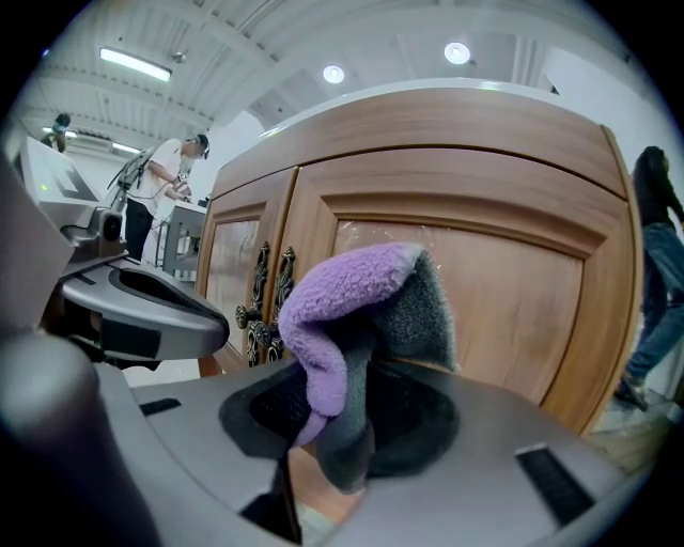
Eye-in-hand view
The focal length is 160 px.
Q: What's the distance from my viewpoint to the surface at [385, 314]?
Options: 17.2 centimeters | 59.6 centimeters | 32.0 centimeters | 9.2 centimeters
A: 9.2 centimeters
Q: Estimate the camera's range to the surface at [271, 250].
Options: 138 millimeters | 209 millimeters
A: 138 millimeters
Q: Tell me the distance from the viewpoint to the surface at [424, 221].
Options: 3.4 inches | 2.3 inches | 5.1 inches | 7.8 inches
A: 3.4 inches
